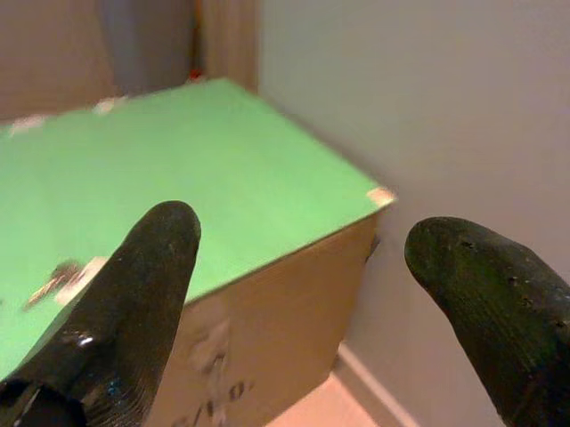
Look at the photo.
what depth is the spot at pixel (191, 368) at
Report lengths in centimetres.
~37.5 cm
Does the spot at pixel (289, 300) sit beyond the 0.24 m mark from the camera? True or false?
True
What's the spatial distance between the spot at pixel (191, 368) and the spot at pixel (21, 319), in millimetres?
~163 mm
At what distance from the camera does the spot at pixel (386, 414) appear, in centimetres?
~65.4 cm
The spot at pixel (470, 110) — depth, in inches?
~13.6 in
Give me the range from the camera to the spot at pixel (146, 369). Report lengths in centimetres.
~6.6 cm
